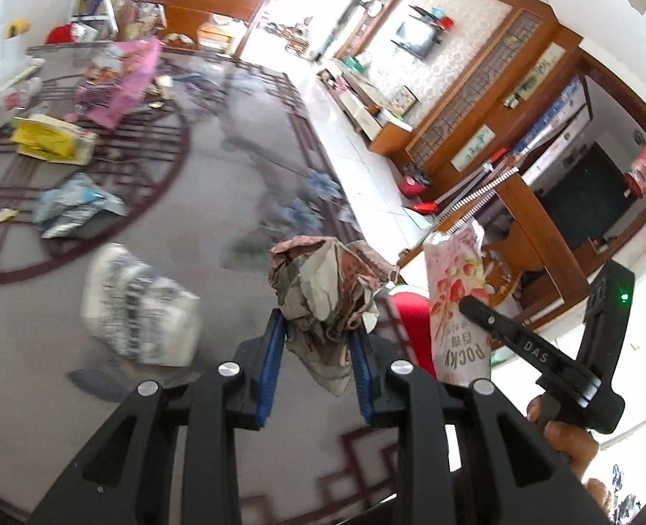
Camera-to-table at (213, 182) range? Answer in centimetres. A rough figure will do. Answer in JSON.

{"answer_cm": 29}

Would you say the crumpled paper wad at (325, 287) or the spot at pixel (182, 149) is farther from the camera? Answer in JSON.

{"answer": "spot at pixel (182, 149)"}

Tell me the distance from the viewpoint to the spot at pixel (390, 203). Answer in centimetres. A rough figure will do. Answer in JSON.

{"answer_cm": 212}

